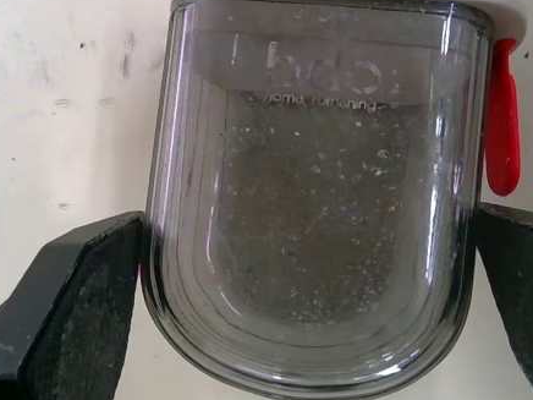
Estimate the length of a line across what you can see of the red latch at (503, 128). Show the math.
Actual size ≈ 3.4 cm
Edges: (503, 40), (503, 195)
Apparent size = 195 - 40 = 155 px
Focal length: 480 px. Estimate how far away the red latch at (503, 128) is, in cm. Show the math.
Depth = focal length · actual size / apparent size = 480 · 3.4 / 155 = 10.5 cm
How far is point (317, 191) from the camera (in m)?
0.090
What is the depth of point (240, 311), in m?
0.092
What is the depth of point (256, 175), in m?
0.091
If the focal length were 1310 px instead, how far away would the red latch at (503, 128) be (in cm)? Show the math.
Depth = focal length · actual size / apparent size = 1310 · 3.4 / 155 = 28.7 cm
